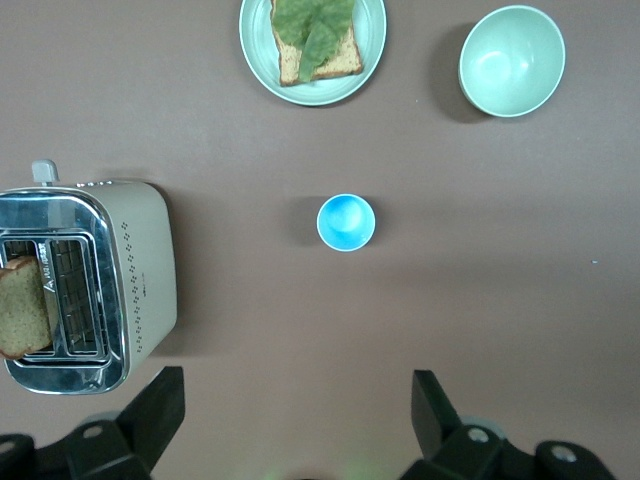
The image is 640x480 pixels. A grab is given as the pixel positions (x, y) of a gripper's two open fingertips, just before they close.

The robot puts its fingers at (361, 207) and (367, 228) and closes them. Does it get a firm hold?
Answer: No

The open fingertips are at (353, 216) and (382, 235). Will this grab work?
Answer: Yes

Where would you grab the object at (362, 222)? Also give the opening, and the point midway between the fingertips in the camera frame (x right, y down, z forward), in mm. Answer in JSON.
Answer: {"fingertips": [[315, 231], [376, 215]], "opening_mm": 90, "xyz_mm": [32, -30, 556]}

